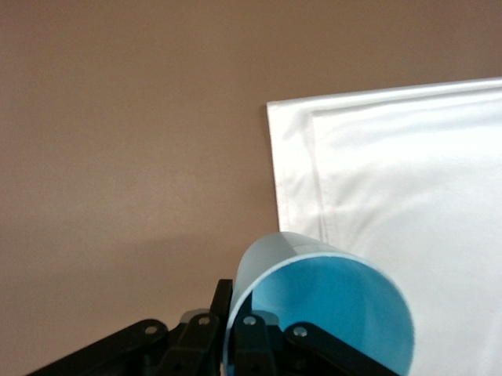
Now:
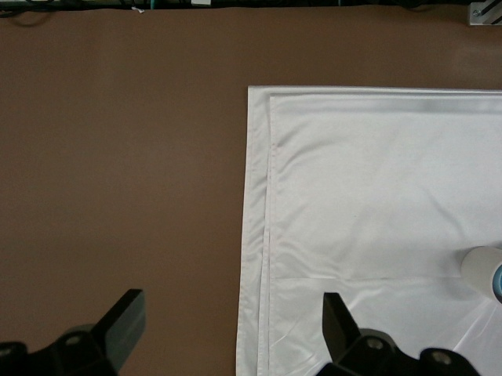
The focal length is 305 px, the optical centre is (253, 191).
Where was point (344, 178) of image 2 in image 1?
[460, 245]
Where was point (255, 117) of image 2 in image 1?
[286, 157]
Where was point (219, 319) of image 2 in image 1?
out of view
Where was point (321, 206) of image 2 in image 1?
[428, 302]
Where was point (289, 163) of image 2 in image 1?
[360, 233]
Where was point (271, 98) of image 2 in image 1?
[310, 120]
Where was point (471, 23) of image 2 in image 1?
out of view
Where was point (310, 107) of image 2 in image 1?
[382, 128]
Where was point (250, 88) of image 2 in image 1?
[272, 106]
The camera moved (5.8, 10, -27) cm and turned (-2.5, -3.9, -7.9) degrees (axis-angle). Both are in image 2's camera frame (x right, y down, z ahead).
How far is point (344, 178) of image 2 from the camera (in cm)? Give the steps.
Match in image 1: (460, 245)
Lens distortion: small
Without the rotation = (460, 245) rotated by (2.5, 3.9, 7.9) degrees = (481, 264)
Shift in x = 481 − 344 = 137 px
Pixels from centre = 481 − 253 = 228 px
Depth = (focal length × move right − pixels from centre × move ahead) ÷ shift = (305 × 5.8 − 228 × (-27)) ÷ 137 = (1769 − (-6156)) ÷ 137 = 7925 ÷ 137 = 57.8 cm
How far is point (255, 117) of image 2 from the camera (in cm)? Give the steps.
Match in image 1: (286, 157)
Lens distortion: small
Without the rotation = (286, 157) rotated by (2.5, 3.9, 7.9) degrees = (313, 149)
Shift in x = 313 − 255 = 58 px
Pixels from centre = 313 − 253 = 60 px
Depth = (focal length × move right − pixels from centre × move ahead) ÷ shift = (305 × 5.8 − 60 × (-27)) ÷ 58 = (1769 − (-1620)) ÷ 58 = 3389 ÷ 58 = 58.4 cm
